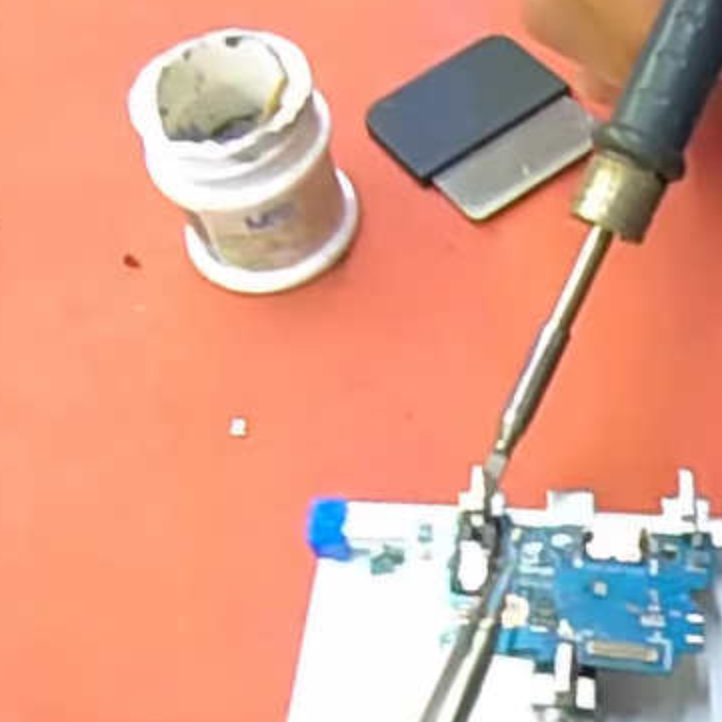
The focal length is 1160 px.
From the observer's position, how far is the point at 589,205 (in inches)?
6.31

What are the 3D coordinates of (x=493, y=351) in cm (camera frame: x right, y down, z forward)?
(2.4, -0.2, 21.4)

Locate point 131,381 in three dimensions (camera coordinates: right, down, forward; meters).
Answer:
(-0.043, 0.003, 0.226)

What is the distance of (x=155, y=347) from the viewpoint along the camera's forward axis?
23.0cm

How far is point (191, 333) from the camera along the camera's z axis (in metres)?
0.230

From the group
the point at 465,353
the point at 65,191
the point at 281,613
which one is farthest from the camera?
the point at 65,191

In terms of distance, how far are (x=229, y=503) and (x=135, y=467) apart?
0.021 meters

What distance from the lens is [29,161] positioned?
26.5 cm

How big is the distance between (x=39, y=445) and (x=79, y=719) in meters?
0.052

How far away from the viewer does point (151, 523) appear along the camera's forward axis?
209mm

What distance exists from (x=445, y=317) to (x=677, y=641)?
7.9 centimetres

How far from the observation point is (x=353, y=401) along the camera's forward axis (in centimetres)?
21.5

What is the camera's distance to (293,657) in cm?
18.7

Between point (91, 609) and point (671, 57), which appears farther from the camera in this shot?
point (91, 609)

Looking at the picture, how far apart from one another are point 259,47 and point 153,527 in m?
0.088

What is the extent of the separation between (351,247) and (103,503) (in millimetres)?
66

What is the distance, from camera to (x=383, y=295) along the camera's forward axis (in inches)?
8.92

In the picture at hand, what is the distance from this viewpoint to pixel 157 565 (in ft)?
0.668

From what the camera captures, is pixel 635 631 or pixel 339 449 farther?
pixel 339 449

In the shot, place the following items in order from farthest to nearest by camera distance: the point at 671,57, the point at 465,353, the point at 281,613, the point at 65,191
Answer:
the point at 65,191
the point at 465,353
the point at 281,613
the point at 671,57

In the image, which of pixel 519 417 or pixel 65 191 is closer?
pixel 519 417

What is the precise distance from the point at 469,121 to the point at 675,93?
9.1 centimetres

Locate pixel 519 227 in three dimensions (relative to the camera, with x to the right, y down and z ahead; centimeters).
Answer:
(3.1, -2.7, 22.9)
